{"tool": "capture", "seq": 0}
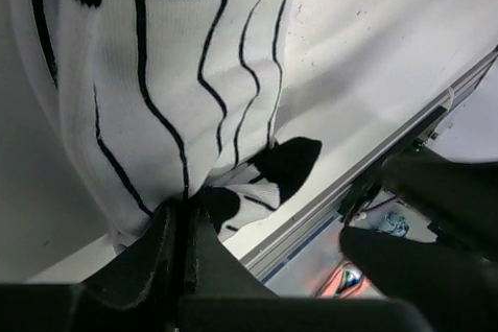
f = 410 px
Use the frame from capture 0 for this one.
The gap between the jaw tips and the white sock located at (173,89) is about 6.2 cm.
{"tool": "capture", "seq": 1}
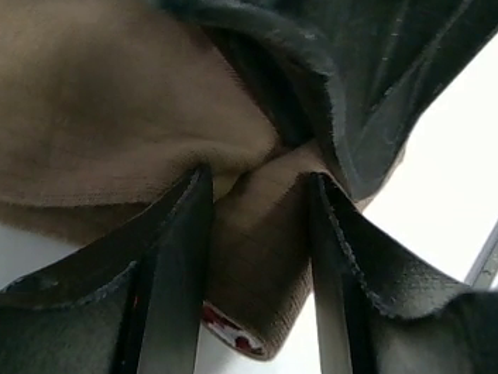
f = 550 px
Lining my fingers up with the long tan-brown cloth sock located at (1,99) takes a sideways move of 6.0 cm left.
